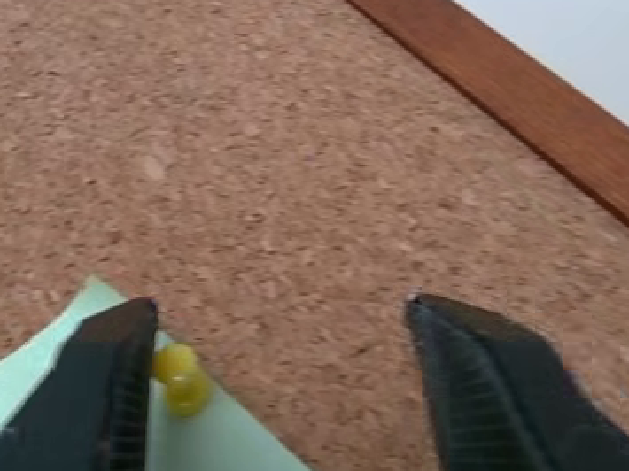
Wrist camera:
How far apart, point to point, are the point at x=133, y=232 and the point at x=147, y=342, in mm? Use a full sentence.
A straight line from the point at x=133, y=232 to the point at x=147, y=342 would be 31 millimetres long.
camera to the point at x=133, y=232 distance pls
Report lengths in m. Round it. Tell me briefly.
The point at x=133, y=232 sits 0.12 metres from the camera.
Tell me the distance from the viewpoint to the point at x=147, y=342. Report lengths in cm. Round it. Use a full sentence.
From where the picture was taken, the point at x=147, y=342 is about 10 centimetres away.
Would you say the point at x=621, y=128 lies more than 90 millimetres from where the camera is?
Yes.
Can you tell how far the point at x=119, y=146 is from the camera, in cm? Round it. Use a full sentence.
The camera sees the point at x=119, y=146 at a depth of 14 centimetres.
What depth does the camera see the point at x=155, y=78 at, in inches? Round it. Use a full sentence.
The distance between the lens and the point at x=155, y=78 is 6 inches.
